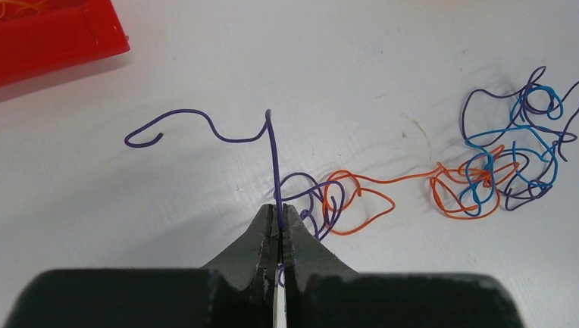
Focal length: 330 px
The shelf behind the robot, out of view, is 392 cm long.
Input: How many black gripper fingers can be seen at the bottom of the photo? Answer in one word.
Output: Two
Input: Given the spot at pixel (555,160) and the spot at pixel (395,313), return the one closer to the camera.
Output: the spot at pixel (395,313)
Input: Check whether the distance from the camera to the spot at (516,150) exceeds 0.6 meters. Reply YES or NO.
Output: NO
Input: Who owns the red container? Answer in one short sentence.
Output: The photo can't tell me who owns it.
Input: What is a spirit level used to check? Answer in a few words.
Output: Whether a surface is level or upright
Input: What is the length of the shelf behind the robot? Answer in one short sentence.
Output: The shelf is 392 cm long.
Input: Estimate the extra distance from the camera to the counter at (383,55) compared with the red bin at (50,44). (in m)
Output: roughly 0.095 meters
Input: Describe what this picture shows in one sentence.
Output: A black gripper holds a dark purple cord above a pale surface where purple, orange and blue cords lie tangled, with part of a red container at the top left.
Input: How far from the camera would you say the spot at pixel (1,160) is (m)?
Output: roughly 0.190 meters
